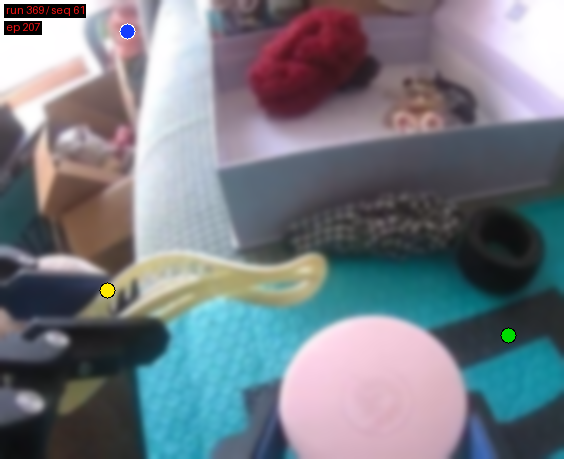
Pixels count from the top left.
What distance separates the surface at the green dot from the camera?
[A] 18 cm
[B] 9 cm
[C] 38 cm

A

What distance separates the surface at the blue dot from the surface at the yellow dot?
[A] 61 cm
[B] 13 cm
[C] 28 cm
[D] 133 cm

D

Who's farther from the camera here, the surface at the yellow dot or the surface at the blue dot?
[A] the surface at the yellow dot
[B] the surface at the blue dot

B

